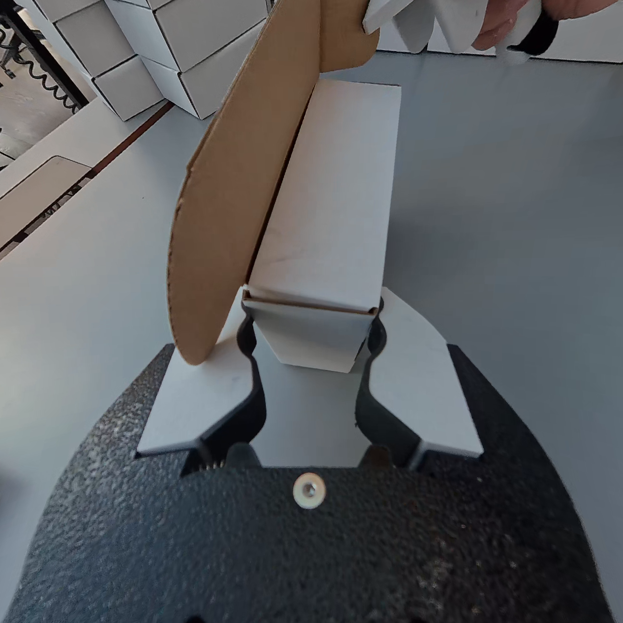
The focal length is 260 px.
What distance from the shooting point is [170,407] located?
0.224 ft

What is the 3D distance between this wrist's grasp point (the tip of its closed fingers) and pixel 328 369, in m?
0.070

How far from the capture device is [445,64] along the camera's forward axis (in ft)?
1.109

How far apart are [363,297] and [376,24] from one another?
0.148 m

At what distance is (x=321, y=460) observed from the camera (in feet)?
0.555

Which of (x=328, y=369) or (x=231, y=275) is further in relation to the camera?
(x=328, y=369)

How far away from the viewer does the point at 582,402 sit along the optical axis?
0.161 metres

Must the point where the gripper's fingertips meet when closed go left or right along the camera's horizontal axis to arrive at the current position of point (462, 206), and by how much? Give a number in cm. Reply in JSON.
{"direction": "right", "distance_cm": 13.8}

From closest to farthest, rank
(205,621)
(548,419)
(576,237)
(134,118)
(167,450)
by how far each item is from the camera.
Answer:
(205,621)
(167,450)
(548,419)
(576,237)
(134,118)

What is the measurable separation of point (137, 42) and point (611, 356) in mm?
576

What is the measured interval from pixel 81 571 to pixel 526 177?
0.349 m

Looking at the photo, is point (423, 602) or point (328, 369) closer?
point (423, 602)

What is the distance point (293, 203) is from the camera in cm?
11.5

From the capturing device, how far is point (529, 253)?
0.686 feet

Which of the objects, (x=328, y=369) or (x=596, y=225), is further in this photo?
(x=596, y=225)

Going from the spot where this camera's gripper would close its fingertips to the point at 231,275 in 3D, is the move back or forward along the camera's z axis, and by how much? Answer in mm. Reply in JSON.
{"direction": "back", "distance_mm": 54}

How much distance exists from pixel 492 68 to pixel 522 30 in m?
0.194

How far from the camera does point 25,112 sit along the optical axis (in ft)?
7.041

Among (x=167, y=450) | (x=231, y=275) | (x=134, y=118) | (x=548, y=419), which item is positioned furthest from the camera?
(x=134, y=118)

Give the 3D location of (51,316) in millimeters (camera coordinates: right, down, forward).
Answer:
(-253, 5, 255)

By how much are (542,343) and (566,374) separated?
0.023 m

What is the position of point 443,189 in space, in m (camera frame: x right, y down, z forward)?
(0.126, -0.117, 0.250)

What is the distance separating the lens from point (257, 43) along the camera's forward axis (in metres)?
0.082

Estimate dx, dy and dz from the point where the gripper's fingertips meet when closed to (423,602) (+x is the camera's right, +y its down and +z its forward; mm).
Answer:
(16, 52, -106)

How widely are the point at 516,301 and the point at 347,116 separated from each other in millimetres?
174

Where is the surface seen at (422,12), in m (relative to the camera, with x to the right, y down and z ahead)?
(0.070, -0.188, 0.165)

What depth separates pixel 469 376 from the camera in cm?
7.7
